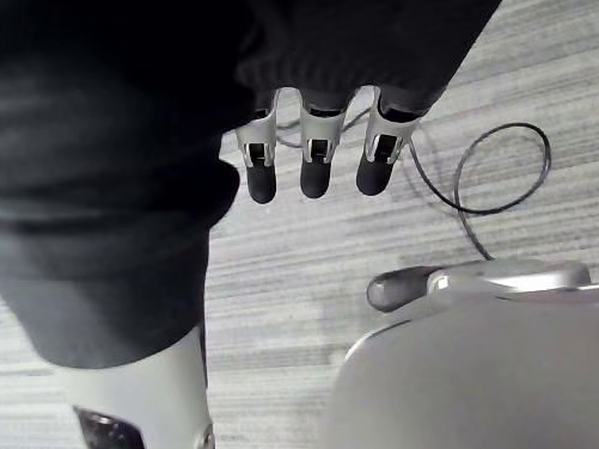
<question>I'd like to know the distance between the spot at pixel (90, 122) and the spot at pixel (572, 220). In millimeters, please.</question>
<answer>590</answer>
<question>Depth estimate for the spot at pixel (546, 288), please. In millimeters, please.</question>
<answer>224</answer>
<question>What's the camera depth reading for the spot at pixel (90, 122), in millimeters?</question>
<answer>45</answer>
<question>distance camera the spot at pixel (494, 166)
In millimeters, please.</question>
<answer>534</answer>
<question>Depth to the spot at pixel (572, 220), please. In millimeters, please.</question>
<answer>486</answer>
<question>Looking at this photo, what's the depth of the spot at pixel (187, 133), in millimeters?</question>
<answer>54</answer>
<question>The spot at pixel (472, 57) — depth, in millimeters?</question>
<answer>577</answer>
